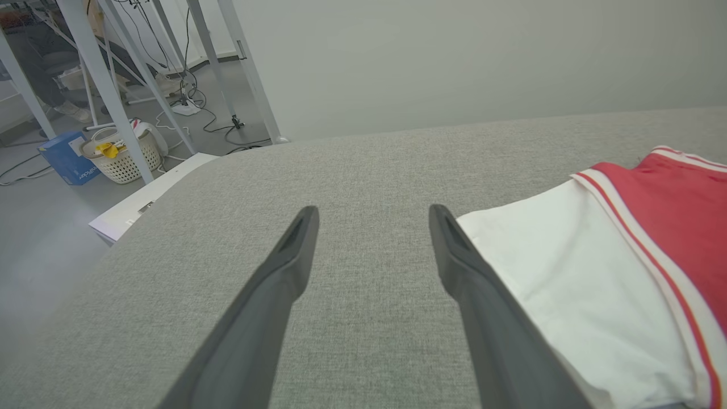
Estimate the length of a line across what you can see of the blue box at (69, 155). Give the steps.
True span ≈ 19.4 cm
Opposite edges: (57, 136), (86, 182)
Span in pixels = √((86 − 57)² + (182 − 136)²) = 54 px
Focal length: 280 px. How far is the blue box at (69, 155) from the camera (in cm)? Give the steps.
Depth = focal length × true span / span in pixels = 280 × 19.4 / 54 = 100.6 cm
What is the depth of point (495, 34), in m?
0.437
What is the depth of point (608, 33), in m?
0.411
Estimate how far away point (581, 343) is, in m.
0.127
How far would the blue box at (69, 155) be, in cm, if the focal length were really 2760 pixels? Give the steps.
Depth = focal length × true span / span in pixels = 2760 × 19.4 / 54 = 991.6 cm
